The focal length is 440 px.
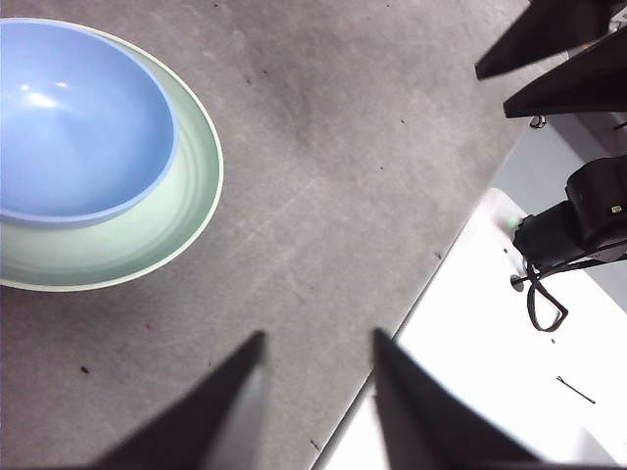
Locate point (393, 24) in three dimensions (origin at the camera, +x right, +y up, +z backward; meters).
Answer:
(0.093, 0.270, -0.572)

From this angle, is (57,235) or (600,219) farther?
(600,219)

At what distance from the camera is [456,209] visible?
488 mm

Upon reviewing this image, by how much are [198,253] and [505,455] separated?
0.947 feet

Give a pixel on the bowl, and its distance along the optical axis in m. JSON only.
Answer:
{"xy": [83, 121], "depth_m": 0.311}

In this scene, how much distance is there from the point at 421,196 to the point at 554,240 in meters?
0.145

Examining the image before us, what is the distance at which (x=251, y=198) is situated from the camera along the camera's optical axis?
14.46 inches

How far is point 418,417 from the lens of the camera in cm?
7.9

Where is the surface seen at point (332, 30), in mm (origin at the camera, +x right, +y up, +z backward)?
(13, 233, -506)

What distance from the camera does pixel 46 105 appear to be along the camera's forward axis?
0.992 ft

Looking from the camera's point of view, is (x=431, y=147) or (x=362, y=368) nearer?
(x=362, y=368)

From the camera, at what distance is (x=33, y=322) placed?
26.3 cm

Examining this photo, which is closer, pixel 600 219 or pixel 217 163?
pixel 217 163

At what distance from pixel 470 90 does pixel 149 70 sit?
44.1cm

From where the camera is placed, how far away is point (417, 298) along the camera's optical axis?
0.412 m

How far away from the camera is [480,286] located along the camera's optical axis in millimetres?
457

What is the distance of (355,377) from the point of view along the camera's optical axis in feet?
1.148

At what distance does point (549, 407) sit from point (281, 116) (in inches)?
15.07

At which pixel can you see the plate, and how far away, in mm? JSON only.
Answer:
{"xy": [148, 236], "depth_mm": 300}
